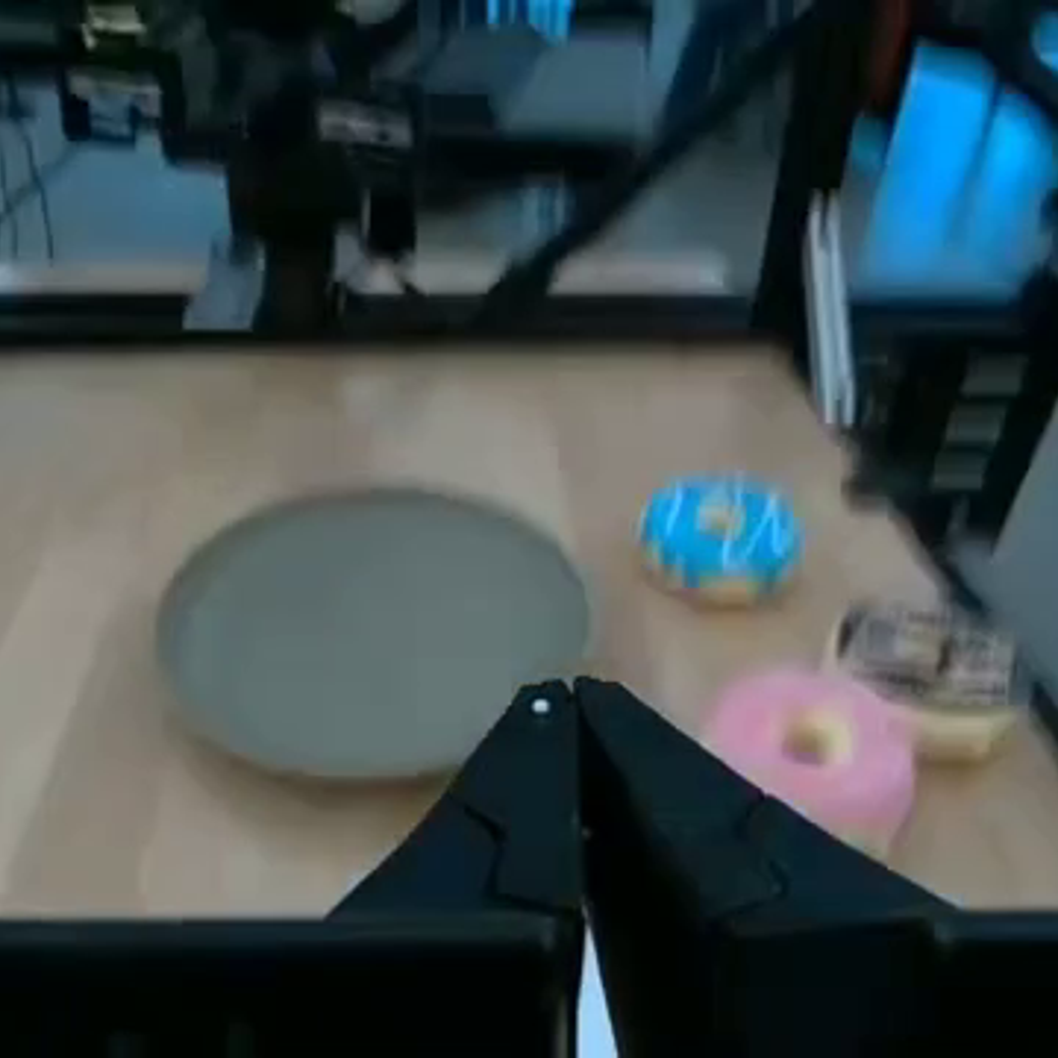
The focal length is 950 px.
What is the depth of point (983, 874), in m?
0.362
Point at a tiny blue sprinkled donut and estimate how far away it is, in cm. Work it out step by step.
Position in the image: (721, 542)
Endpoints: (639, 539), (800, 539)
Span in the image = 800 - 639 = 161 px
True span: about 8.2 cm
Depth = focal length * true span / span in the image = 950 * 8.2 / 161 = 48.4 cm
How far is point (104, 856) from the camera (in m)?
0.353
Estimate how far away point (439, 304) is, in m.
0.734
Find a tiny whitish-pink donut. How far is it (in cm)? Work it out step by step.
Position in the image: (806, 733)
Endpoints: (730, 685), (909, 798)
Span in the image = sqrt((909 - 730)^2 + (798 - 685)^2) = 212 px
True span: about 8.0 cm
Depth = focal length * true span / span in the image = 950 * 8.0 / 212 = 35.8 cm
